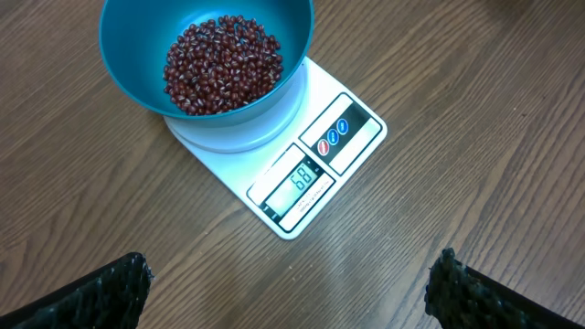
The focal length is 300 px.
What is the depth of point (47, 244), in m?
0.29
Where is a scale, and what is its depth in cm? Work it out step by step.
Pixel: (285, 158)
Opposite edges: (225, 183), (328, 75)
Span in pixels = √((328 - 225)² + (183 - 75)²) = 149 px
Actual span ≈ 14.9 cm
Distance = focal length × actual span / span in pixels = 300 × 14.9 / 149 = 30.0 cm
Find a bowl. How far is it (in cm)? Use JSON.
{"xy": [143, 24], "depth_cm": 26.5}
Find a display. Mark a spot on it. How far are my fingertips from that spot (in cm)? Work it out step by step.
Where the fingertips would meet: pixel (291, 270), depth ≈ 9.5 cm
Display: pixel (293, 186), depth ≈ 27.9 cm
Ahead = object depth - fingertip depth = 27.9 - 9.5 = 18.4 cm
Right of the fingertips ≈ 0.1 cm
Down from the fingertips ≈ -1.4 cm
Distance = √(ahead² + right² + down²) = √(18.4² + 0.1² + (-1.4)²) = 18.5 cm
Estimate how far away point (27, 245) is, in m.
0.29
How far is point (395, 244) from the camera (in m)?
0.28
